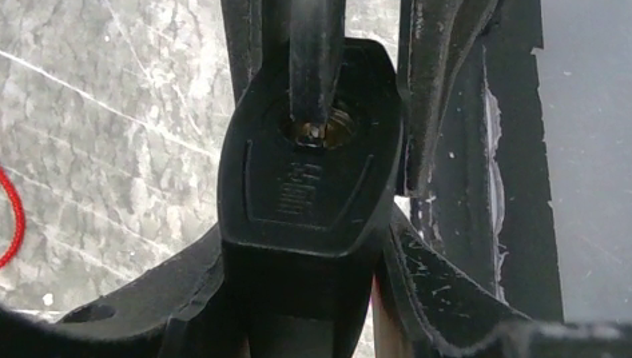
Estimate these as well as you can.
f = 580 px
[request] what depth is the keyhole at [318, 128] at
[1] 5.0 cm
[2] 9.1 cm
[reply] [2]
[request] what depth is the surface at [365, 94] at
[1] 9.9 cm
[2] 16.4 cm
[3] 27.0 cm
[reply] [1]
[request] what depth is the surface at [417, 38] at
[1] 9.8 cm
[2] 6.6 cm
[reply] [1]
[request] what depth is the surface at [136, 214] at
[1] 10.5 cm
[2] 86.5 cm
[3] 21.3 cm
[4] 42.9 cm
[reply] [4]
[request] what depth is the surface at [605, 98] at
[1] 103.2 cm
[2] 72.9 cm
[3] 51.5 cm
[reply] [3]
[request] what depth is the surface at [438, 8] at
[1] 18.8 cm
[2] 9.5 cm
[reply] [2]
